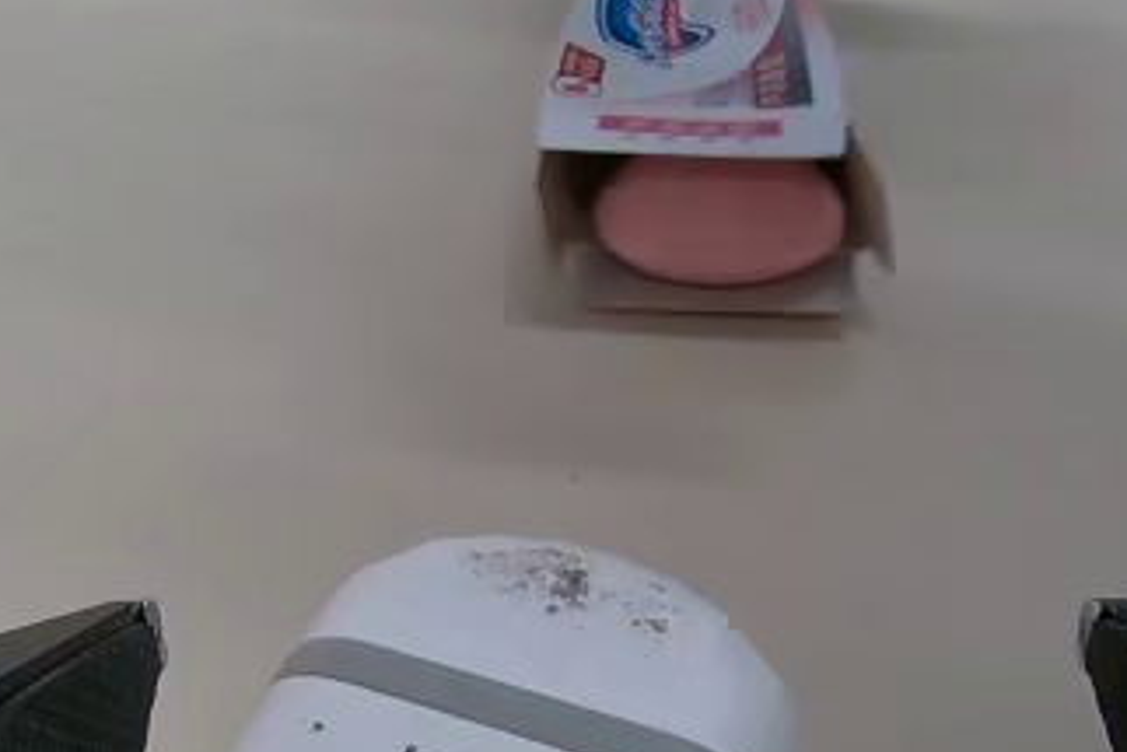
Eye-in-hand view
What does the pink soap bar measure lengthwise?
Roughly 48 millimetres.
Set the gripper width for the pink soap bar: how wide is it?
Roughly 24 millimetres.
